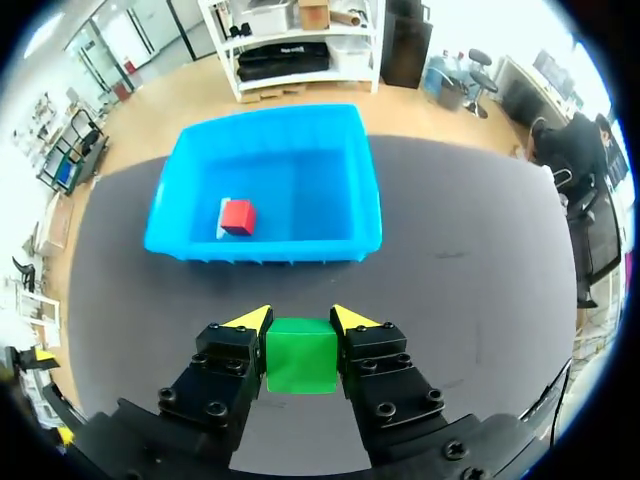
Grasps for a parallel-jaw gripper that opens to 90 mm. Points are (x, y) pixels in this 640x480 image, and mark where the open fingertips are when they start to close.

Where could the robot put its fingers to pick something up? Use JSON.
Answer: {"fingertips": [[218, 225], [270, 217]]}

